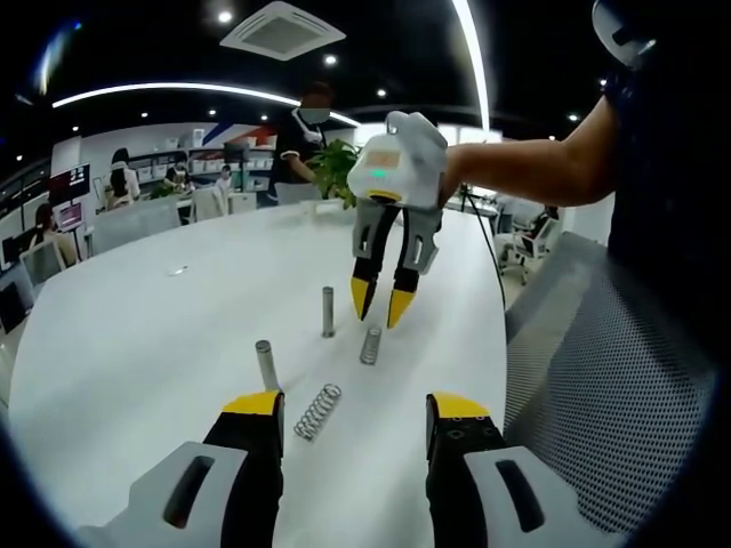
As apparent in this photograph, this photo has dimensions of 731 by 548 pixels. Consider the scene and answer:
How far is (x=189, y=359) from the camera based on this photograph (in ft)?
0.656

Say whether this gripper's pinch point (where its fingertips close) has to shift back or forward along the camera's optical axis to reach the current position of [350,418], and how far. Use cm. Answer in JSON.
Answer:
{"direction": "forward", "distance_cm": 5.6}

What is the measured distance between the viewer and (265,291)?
1.168ft

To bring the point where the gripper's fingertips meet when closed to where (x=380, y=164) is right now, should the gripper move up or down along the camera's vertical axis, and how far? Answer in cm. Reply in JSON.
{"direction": "up", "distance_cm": 14.6}

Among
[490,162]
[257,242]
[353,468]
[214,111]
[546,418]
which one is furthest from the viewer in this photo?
[214,111]

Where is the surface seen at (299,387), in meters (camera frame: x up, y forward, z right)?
(-0.093, 0.196, -0.056)

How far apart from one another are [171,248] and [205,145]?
4242mm

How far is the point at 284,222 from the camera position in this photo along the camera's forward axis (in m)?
0.854

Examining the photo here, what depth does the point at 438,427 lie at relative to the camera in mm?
80

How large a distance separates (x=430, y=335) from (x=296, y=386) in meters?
0.170

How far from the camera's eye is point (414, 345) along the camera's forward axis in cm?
26.4

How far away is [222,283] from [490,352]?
1.386ft

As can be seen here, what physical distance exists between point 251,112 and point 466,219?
453.8cm

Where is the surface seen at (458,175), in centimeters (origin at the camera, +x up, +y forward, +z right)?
(12.1, 23.6, 10.8)

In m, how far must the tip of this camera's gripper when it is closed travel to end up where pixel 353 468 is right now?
0.072

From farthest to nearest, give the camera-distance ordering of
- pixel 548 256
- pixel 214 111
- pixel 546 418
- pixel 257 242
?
pixel 214 111, pixel 257 242, pixel 548 256, pixel 546 418

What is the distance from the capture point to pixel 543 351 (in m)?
0.233

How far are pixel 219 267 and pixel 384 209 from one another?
0.371 metres

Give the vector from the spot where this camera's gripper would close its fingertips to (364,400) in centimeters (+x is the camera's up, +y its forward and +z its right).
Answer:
(-4.2, 7.5, -0.1)

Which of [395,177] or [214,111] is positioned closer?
[395,177]

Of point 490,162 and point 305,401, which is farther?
point 490,162

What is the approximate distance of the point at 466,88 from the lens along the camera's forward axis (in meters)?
2.757

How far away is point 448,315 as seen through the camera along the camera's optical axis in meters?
0.329

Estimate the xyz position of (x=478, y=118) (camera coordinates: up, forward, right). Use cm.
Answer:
(318.4, 346.2, 223.4)

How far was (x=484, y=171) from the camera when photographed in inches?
9.52

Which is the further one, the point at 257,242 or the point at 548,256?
the point at 257,242

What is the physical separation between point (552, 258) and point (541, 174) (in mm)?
124
